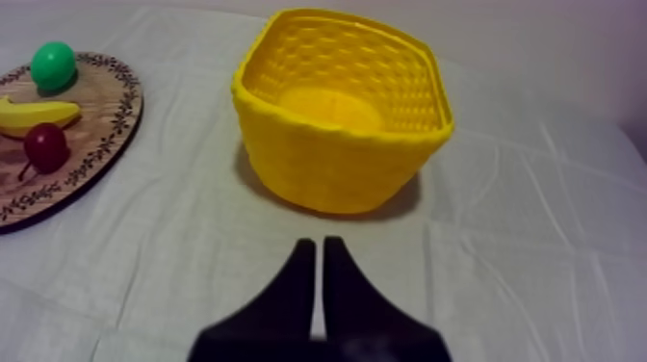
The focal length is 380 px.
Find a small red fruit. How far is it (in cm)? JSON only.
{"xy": [43, 142], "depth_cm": 27.3}
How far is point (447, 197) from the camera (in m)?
0.38
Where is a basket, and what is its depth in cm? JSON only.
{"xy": [340, 99], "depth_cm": 44.9}
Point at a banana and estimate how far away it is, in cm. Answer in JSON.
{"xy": [21, 116], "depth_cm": 29.4}
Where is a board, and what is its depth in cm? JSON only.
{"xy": [104, 90], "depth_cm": 38.0}
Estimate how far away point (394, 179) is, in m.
0.30
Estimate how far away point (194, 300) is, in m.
0.25
